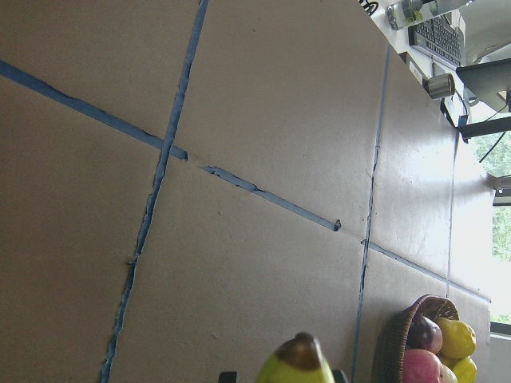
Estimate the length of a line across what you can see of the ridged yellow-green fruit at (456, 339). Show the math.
Physical size: about 7.0 cm
Opposite edges: (456, 320), (456, 358)
Apparent size = 358 - 320 = 38 px
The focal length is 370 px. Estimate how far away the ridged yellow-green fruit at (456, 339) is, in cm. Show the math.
Depth = focal length * physical size / apparent size = 370 * 7.0 / 38 = 68.2 cm
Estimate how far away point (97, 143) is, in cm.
30.4
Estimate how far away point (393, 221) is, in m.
0.685
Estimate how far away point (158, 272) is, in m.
0.337
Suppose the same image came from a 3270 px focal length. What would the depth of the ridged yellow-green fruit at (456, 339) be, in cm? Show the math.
Depth = focal length * physical size / apparent size = 3270 * 7.0 / 38 = 602.4 cm
